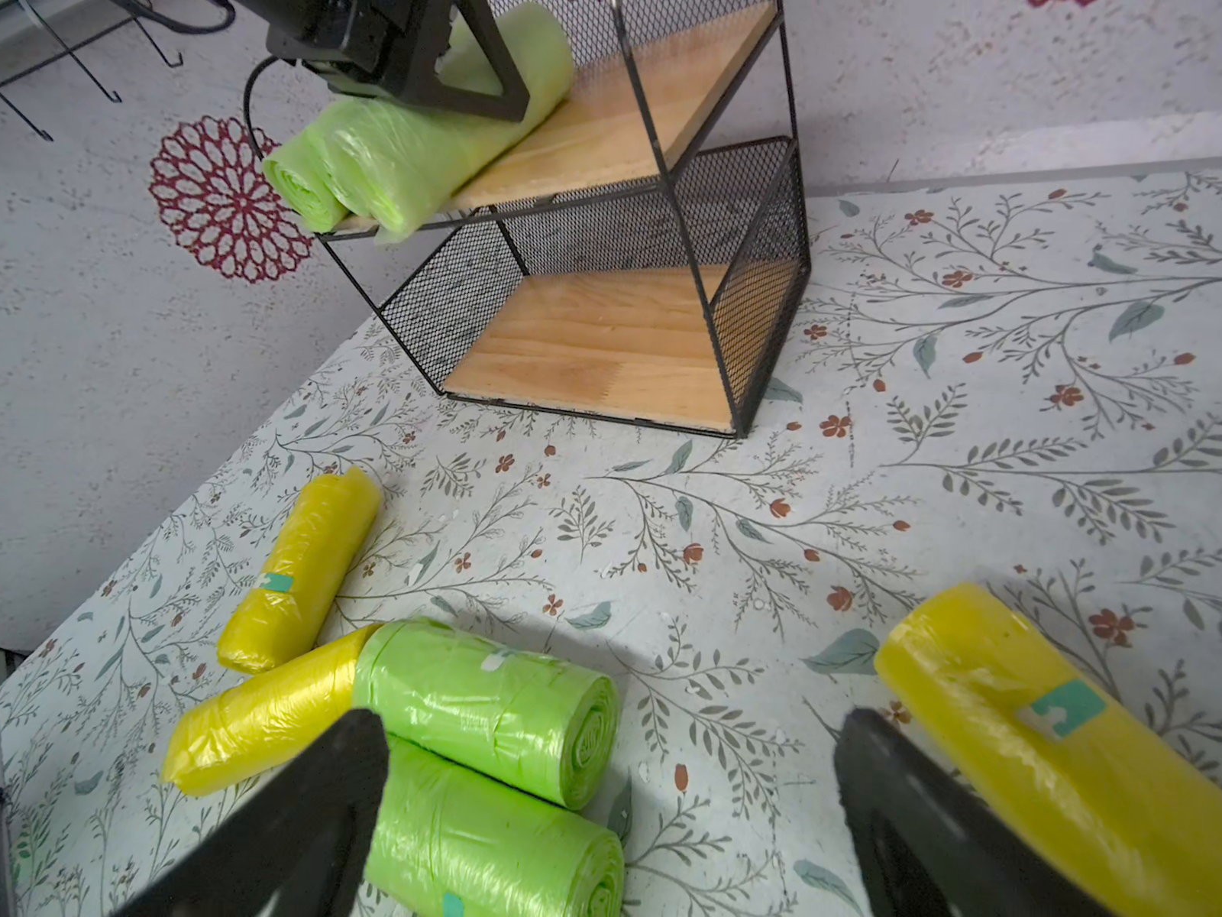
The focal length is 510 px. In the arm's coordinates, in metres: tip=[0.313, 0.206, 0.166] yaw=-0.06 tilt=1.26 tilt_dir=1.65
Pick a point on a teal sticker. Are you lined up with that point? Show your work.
Teal sticker: at (1071, 704)
Going straight down, the gripper lands at: (767, 869)
Gap right in the picture ≈ 0.106 m
Gap up in the picture ≈ 0.029 m
Picture right, in the arm's axes = (cos(yaw), sin(yaw)) = (cos(-0.06), sin(-0.06)) = (0.998, -0.060)
Picture up, in the arm's axes = (-sin(yaw), cos(yaw)) = (0.060, 0.998)
Move = gap right · picture right + gap up · picture up = 0.106 · (0.998, -0.060) + 0.029 · (0.060, 0.998) = (0.108, 0.023) m
Target = tip + move = (0.313, 0.206) + (0.108, 0.023) = (0.421, 0.229) m
Distance to move = √(0.108² + 0.023²) = 0.110 m
Lined up (within 0.02 m)? 0.110 ≥ 0.02, so no
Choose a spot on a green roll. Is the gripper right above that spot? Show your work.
Green roll: at (516, 714)
Going straight down, the gripper lands at: (767, 869)
Gap right in the picture ≈ -0.087 m
Gap up in the picture ≈ 0.047 m
Picture right, in the arm's axes = (cos(yaw), sin(yaw)) = (cos(-0.06), sin(-0.06)) = (0.998, -0.060)
Picture up, in the arm's axes = (-sin(yaw), cos(yaw)) = (0.060, 0.998)
Move = gap right · picture right + gap up · picture up = -0.087 · (0.998, -0.060) + 0.047 · (0.060, 0.998) = (-0.084, 0.052) m
Target = tip + move = (0.313, 0.206) + (-0.084, 0.052) = (0.229, 0.258) m
Distance to move = √((-0.084)² + 0.052²) = 0.099 m
Lined up (within 0.02 m)? 0.099 ≥ 0.02, so no
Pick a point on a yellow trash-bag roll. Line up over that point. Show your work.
Yellow trash-bag roll: at (272, 632)
Going straight down, the gripper lands at: (767, 869)
Gap right in the picture ≈ -0.279 m
Gap up in the picture ≈ 0.118 m
Picture right, in the arm's axes = (cos(yaw), sin(yaw)) = (cos(-0.06), sin(-0.06)) = (0.998, -0.060)
Picture up, in the arm's axes = (-sin(yaw), cos(yaw)) = (0.060, 0.998)
Move = gap right · picture right + gap up · picture up = -0.279 · (0.998, -0.060) + 0.118 · (0.060, 0.998) = (-0.271, 0.135) m
Target = tip + move = (0.313, 0.206) + (-0.271, 0.135) = (0.042, 0.341) m
Distance to move = √((-0.271)² + 0.135²) = 0.303 m
Lined up before the move (within 0.02 m)? 0.303 ≥ 0.02, so no
